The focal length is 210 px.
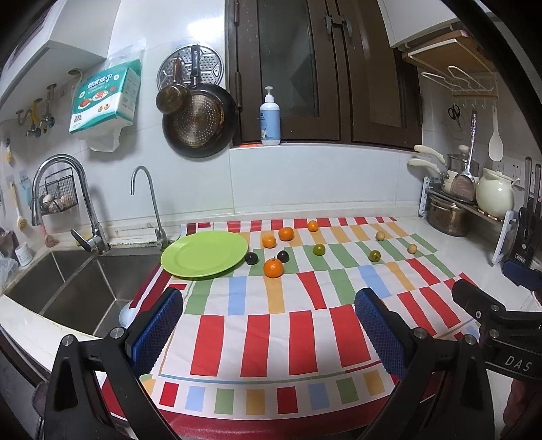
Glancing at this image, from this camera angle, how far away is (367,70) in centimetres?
53.5

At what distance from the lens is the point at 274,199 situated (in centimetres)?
65.2

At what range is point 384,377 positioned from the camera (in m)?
0.19

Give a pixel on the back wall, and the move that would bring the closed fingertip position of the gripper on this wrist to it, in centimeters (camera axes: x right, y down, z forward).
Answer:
(192, 183), offset (-23.8, -18.1, 47.8)

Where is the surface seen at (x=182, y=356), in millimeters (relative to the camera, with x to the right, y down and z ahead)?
(-125, 183, 242)

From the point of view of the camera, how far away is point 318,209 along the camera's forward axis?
660 millimetres

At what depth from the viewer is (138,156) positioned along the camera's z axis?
21.71 inches

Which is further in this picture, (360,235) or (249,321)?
(360,235)

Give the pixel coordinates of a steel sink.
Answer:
(68, 288)

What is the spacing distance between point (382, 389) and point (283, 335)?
0.17 m

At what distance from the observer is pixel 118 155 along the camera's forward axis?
0.54 metres

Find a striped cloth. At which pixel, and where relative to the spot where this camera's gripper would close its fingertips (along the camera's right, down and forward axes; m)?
(288, 325), offset (0.031, 0.114, 0.171)

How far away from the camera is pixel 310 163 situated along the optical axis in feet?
2.00

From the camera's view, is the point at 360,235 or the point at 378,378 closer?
the point at 378,378

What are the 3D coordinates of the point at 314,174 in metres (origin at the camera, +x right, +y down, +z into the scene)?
(0.142, -0.176, 0.624)

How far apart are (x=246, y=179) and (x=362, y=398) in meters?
0.60

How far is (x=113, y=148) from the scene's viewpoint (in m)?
0.49

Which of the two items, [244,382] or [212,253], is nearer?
[244,382]

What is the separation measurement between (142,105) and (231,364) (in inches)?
28.22

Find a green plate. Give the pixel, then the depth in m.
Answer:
(204, 255), 0.505 m

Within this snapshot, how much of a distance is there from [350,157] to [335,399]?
2.098 ft
